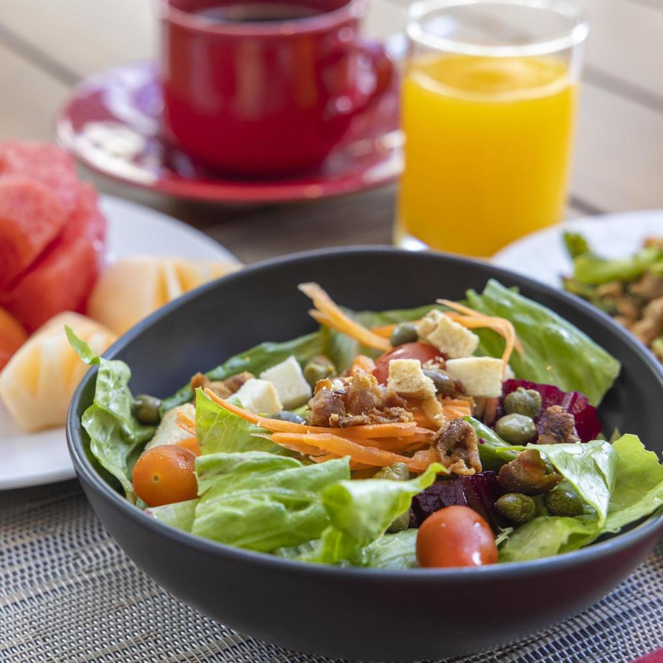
### How long is it, the red saucer at pixel [163, 169]? Report lengths in cm. Just the number.
13.8

### Tell me the distance from the viewpoint to the watermelon slice at pixel [21, 237]. Report lengths in cm. Just the number.
53.6

### Please determine how far apart the melon slice at pixel [148, 286] and the watermelon slice at pixel [21, 237] are. Report lengths in cm. Just the number.
4.6

